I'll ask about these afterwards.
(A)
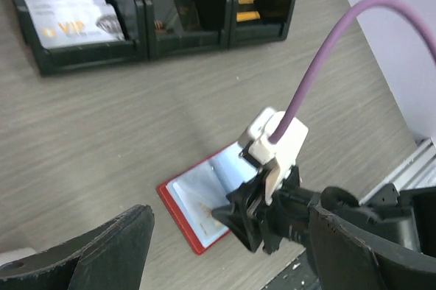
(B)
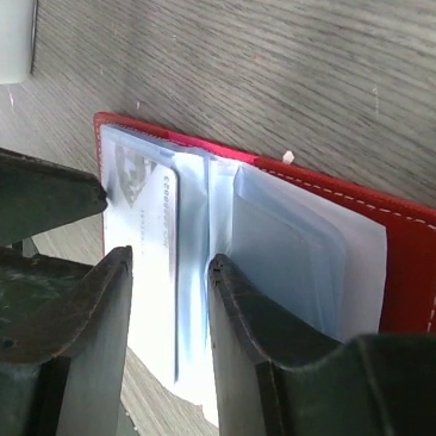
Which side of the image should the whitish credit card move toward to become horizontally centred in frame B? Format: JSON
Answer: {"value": "right"}
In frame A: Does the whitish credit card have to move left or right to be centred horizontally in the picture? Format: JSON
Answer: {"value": "right"}
